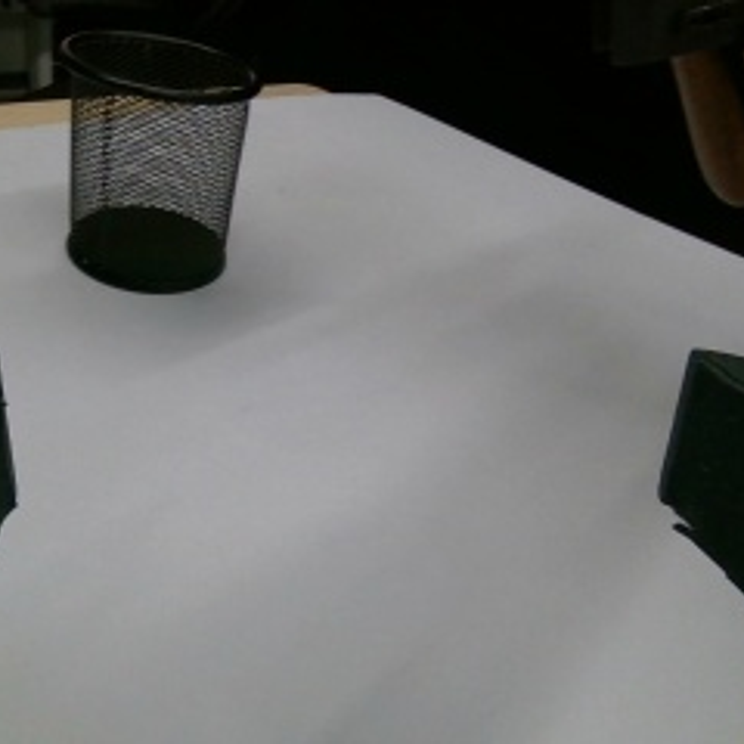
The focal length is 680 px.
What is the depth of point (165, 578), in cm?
21.1
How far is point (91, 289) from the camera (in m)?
0.325
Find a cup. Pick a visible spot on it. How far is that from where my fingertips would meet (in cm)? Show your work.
Where the fingertips would meet: pixel (353, 383), depth: about 11.2 cm
Cup: pixel (156, 165), depth: about 29.3 cm
Ahead = object depth - fingertip depth = 29.3 - 11.2 = 18.1 cm
Right of the fingertips: about -7.0 cm
Down from the fingertips: about -9.2 cm
Total distance = sqrt(ahead^2 + right^2 + down^2) = sqrt(18.1^2 + (-7.0)^2 + (-9.2)^2) = 21.5 cm
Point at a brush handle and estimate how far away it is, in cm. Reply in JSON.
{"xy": [717, 131], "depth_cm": 25.6}
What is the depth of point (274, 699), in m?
0.187
